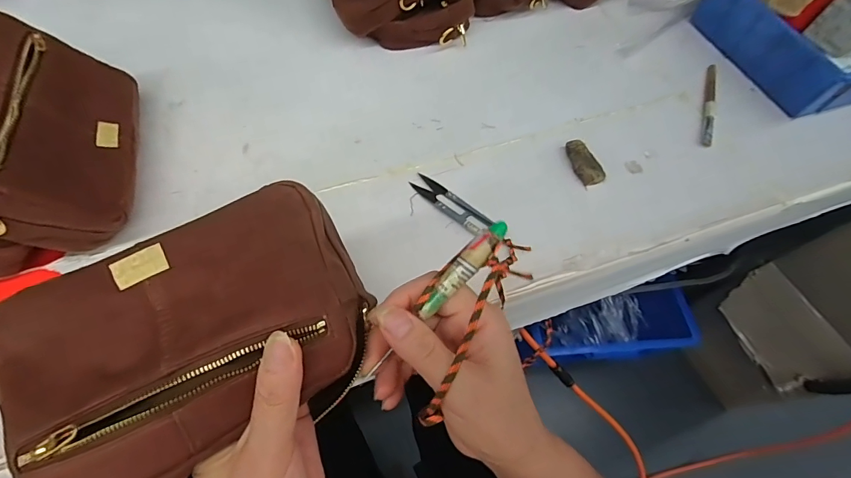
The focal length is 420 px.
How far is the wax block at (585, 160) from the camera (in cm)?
41.2
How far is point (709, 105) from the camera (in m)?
0.453
